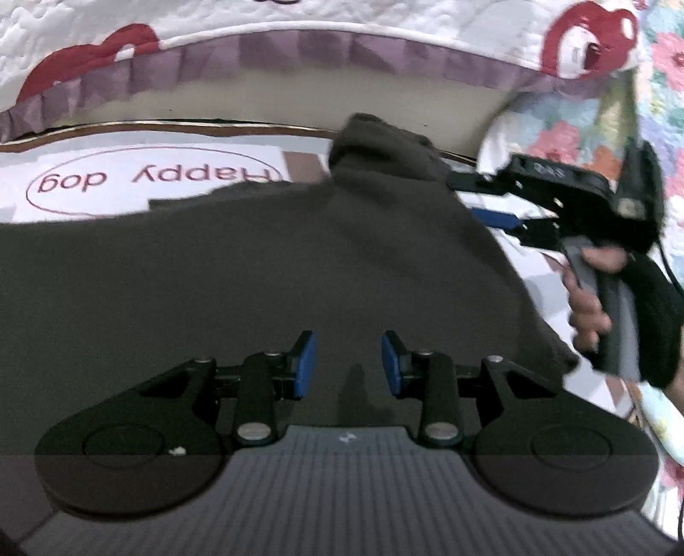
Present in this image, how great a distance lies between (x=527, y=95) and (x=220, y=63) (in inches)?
17.71

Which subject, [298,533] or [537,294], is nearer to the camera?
[298,533]

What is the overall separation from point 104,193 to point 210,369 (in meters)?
0.237

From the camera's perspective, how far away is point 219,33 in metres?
0.236

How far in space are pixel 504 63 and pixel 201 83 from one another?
0.374m

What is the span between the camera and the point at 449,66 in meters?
0.323

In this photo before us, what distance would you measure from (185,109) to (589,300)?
424 mm

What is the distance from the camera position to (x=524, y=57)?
1.033ft

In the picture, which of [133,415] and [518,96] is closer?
[133,415]

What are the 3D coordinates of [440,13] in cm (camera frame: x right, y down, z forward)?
(10.9, -28.6, 26.9)

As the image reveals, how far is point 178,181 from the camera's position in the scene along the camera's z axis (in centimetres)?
26.1

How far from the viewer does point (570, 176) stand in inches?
6.75

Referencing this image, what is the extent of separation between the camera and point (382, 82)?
13.65 inches

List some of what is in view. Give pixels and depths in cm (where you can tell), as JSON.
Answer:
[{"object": "floral blanket", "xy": [667, 77]}, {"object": "purple ruffle", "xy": [273, 56], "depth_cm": 27.6}, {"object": "dark grey-brown garment", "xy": [265, 265]}]

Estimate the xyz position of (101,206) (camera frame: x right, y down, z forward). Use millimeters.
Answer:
(-209, -48, 212)

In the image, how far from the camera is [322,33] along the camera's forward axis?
268mm

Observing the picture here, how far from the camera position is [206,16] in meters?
0.217

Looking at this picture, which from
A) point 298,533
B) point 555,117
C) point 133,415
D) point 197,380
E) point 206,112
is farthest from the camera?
point 555,117
